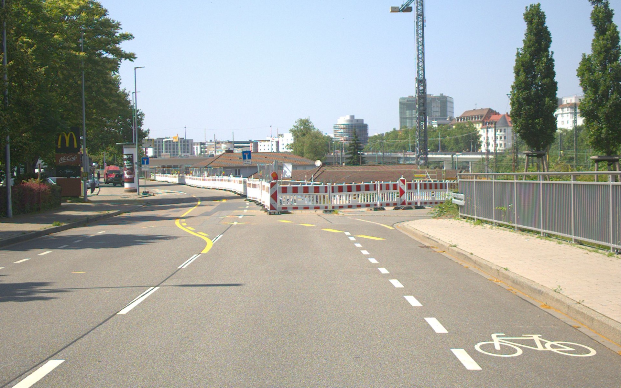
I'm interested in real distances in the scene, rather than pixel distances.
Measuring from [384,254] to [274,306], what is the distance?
797cm

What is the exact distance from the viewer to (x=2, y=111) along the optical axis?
120 feet

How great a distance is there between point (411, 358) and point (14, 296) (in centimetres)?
715

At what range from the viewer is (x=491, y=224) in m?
27.9

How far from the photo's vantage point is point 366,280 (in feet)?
52.0

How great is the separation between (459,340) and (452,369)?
4.91 ft

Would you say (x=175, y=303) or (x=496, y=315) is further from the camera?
(x=175, y=303)

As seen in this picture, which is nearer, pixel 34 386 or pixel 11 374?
pixel 34 386

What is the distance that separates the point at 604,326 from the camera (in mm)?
10560

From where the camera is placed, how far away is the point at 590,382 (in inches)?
320

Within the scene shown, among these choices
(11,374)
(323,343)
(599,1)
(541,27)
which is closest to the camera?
(11,374)

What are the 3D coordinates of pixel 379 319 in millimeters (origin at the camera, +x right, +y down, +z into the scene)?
(756, 1362, 11706)

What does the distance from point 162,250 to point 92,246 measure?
8.17 ft

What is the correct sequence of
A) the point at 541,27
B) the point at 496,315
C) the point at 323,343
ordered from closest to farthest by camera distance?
the point at 323,343 → the point at 496,315 → the point at 541,27

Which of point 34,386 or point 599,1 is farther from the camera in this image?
point 599,1

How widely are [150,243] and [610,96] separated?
10.8 meters

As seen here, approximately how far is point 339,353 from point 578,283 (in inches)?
212

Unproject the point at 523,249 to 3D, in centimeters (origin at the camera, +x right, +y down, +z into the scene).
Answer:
(379, 104, 1954)

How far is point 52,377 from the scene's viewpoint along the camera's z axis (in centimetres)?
837

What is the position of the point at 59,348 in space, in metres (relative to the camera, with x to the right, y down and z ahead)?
(-2.20, 1.40, 9.83)

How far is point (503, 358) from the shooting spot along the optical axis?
9234 mm

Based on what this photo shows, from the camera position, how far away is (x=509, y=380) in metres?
8.28

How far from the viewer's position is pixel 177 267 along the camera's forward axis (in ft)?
60.1
